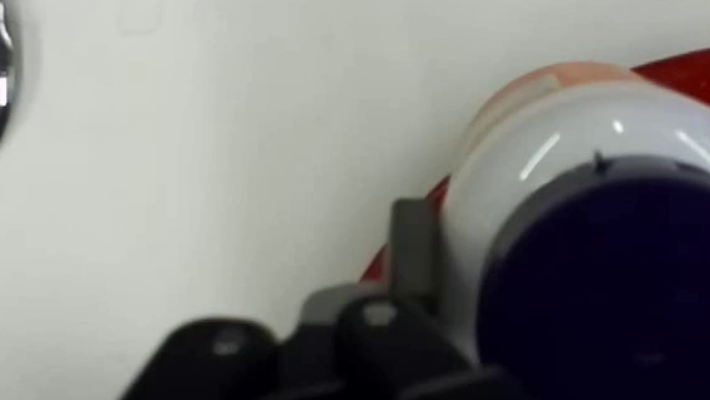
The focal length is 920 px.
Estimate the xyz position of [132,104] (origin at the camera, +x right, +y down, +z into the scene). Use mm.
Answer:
(-66, -29, 282)

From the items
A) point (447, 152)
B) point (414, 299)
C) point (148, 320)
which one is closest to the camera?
point (414, 299)

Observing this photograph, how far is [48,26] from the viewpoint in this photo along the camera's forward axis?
0.288 m

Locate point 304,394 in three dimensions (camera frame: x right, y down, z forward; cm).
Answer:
(-0.6, 2.4, 11.5)

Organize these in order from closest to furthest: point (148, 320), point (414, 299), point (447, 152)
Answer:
point (414, 299) → point (447, 152) → point (148, 320)

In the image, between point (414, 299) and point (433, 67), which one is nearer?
point (414, 299)

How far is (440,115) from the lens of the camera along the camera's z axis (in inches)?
10.22

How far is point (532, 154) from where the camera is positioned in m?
0.154

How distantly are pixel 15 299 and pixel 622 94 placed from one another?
0.206m

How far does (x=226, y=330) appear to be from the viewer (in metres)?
0.116

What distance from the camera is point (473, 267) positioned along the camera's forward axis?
0.151 m

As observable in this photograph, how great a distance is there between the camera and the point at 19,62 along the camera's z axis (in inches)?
11.42

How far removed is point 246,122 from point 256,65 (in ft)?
0.055

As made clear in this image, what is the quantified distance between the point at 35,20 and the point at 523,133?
0.613 ft

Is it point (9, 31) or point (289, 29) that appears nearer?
point (289, 29)

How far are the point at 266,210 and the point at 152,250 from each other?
0.121 feet

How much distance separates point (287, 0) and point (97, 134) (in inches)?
2.77

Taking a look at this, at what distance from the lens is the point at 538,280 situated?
139 mm

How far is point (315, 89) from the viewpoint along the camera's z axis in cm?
26.8

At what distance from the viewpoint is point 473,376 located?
0.101 meters

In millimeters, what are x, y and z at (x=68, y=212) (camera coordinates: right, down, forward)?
(-85, 3, 287)

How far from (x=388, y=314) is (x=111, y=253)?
7.07 inches
